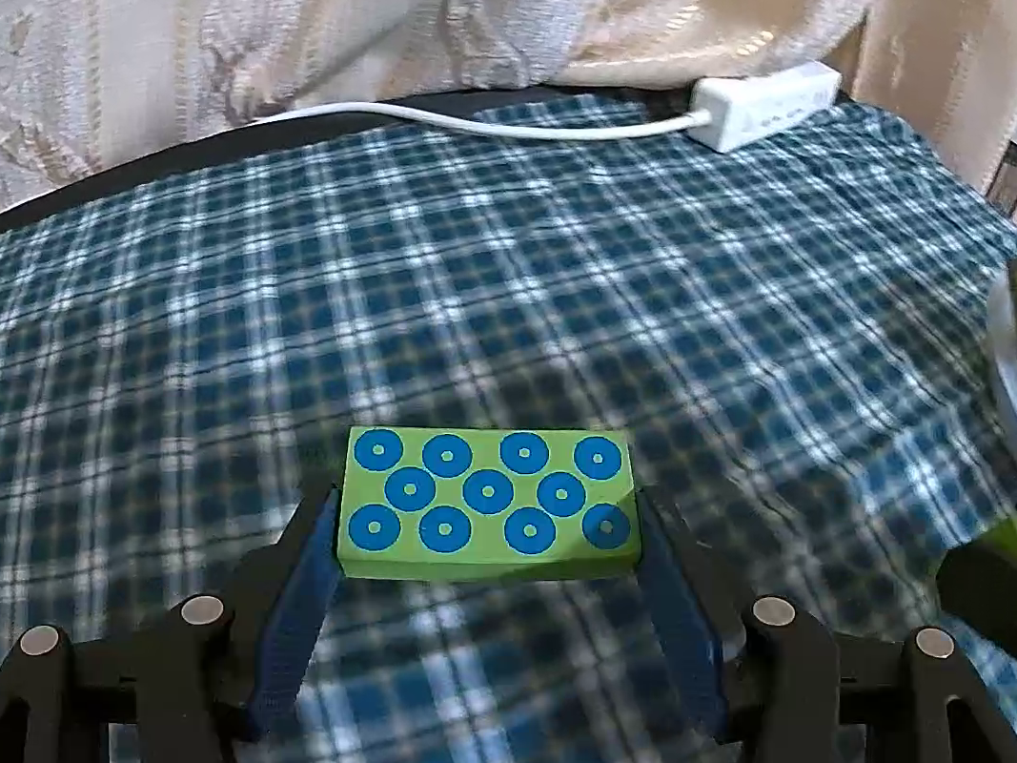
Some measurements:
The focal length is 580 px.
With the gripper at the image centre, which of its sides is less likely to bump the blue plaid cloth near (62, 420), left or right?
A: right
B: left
A: right
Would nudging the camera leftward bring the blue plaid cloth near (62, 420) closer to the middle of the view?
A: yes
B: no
A: yes
